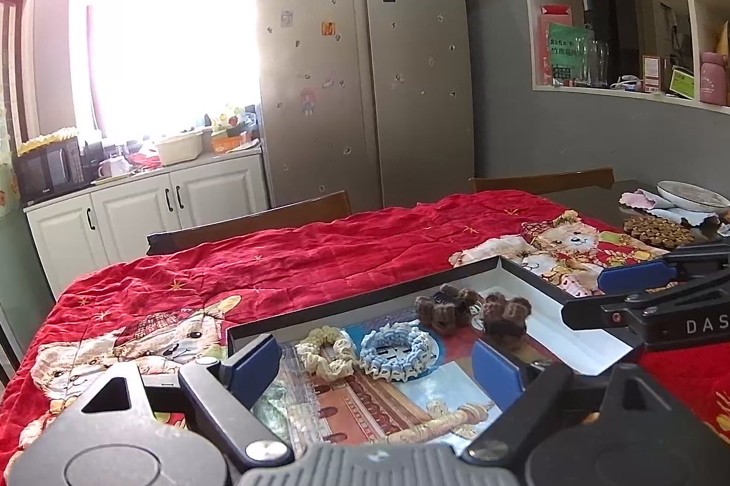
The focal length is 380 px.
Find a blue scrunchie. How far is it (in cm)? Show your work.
Position in the image: (396, 351)
Edge pixels: (359, 355), (429, 349)
Size in the image = √((429 - 359)² + (355 - 349)²) = 70 px
Real size ≈ 6.2 cm
Distance from the camera = focal length · real size / size in the image = 380 · 6.2 / 70 = 33.7 cm
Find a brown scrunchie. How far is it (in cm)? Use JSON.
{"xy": [504, 314], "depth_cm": 31.0}
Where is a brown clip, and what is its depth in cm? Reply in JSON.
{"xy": [442, 305], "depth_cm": 35.5}
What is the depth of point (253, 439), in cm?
6.2
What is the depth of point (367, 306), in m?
0.386
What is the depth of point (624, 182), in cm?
93.6
